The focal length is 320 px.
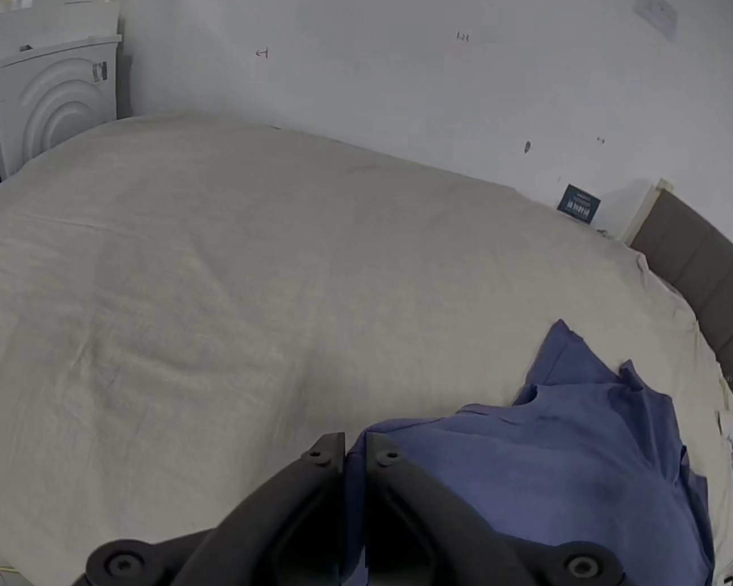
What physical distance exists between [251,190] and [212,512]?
1.708 ft

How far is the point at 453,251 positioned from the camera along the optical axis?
1.825 ft

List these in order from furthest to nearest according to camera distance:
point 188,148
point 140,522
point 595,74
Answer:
point 595,74
point 188,148
point 140,522

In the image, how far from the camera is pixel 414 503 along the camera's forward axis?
0.066 meters

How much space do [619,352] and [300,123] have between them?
1145 millimetres

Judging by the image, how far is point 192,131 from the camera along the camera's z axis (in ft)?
2.522

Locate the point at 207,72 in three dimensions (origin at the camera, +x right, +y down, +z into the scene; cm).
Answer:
(-58.3, -83.0, 91.2)

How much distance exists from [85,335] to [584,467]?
0.547 metres

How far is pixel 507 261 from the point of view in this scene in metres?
0.587

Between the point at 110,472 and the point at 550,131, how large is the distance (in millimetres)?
1347

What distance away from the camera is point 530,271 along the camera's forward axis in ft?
1.919

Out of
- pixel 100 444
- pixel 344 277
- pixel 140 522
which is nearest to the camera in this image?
pixel 140 522

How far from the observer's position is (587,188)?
1.019m

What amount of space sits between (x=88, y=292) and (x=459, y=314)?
0.485 m

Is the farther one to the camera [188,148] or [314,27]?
[314,27]

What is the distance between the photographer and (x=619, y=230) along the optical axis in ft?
3.571

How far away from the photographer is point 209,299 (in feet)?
1.110

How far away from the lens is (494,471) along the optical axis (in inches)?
8.78

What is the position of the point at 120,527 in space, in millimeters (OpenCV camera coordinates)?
(-183, 176, 147)

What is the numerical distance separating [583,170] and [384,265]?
40.99 inches

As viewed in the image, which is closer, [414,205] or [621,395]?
[621,395]

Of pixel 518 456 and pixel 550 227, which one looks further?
pixel 550 227

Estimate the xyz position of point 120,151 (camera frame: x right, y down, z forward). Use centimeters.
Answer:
(-61.0, -35.7, 59.2)
